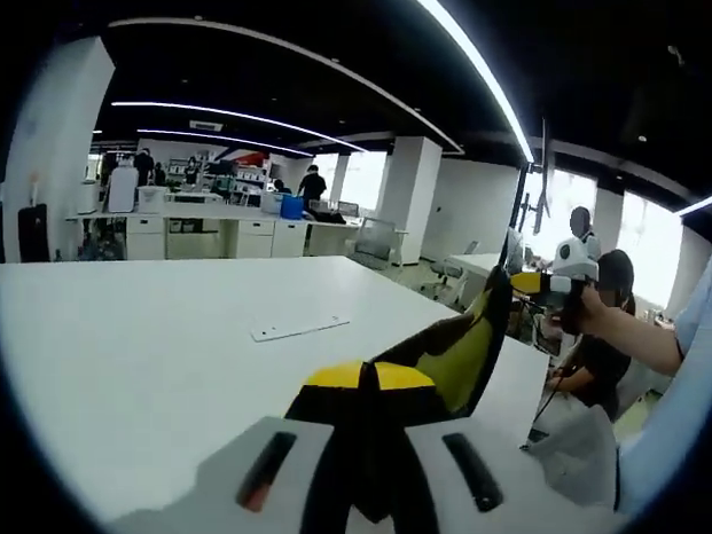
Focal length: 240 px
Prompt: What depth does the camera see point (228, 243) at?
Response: 8.1 ft

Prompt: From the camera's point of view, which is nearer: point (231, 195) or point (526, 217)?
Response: point (526, 217)

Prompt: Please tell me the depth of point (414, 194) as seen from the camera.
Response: 14.3 ft

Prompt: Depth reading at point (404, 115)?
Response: 11.6 ft

